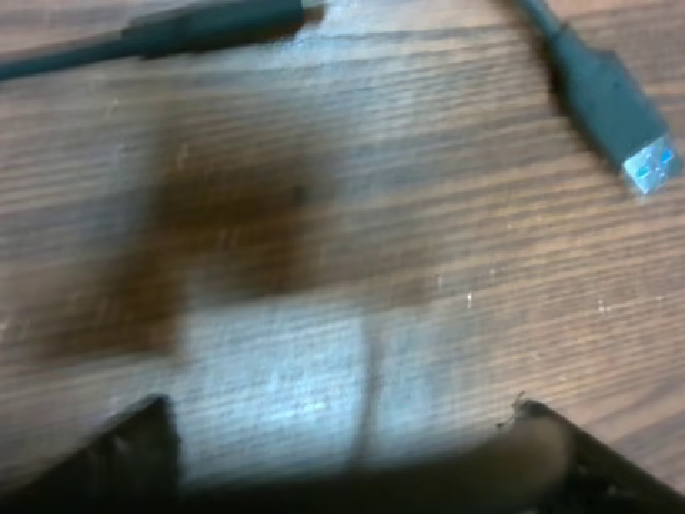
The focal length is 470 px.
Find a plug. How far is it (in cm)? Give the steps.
Pixel: (617, 119)
Edge pixels: (568, 111), (625, 67)
Size in pixels = sqrt((625 - 568)^2 + (111 - 67)^2) = 72 px
Actual size ≈ 1.8 cm
Depth = focal length * actual size / size in pixels = 470 * 1.8 / 72 = 11.8 cm
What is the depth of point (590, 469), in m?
0.069
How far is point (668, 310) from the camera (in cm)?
14.3
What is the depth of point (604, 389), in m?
0.145
